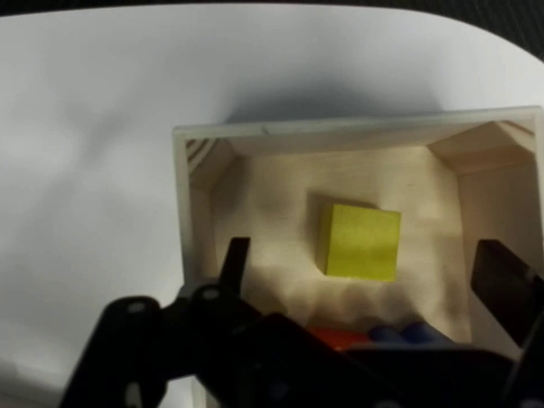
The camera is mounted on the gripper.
camera depth of pixel (x=506, y=136)	0.149 m
pixel (x=106, y=112)–pixel (x=506, y=25) distance	1.065 m
pixel (x=506, y=25) depth value	0.970 m
measured depth of pixel (x=130, y=86)	0.202 m
